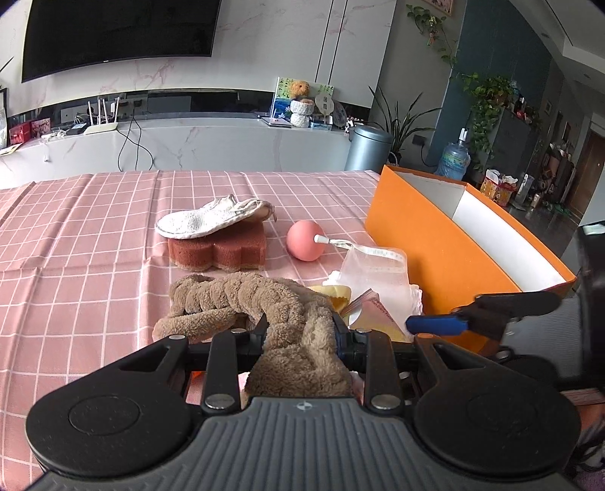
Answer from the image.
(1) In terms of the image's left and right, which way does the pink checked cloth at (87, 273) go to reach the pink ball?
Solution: right
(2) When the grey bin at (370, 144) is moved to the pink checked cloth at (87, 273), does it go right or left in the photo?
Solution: left
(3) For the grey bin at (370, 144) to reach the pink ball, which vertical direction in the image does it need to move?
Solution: down
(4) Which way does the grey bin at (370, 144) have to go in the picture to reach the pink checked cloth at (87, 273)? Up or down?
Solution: down
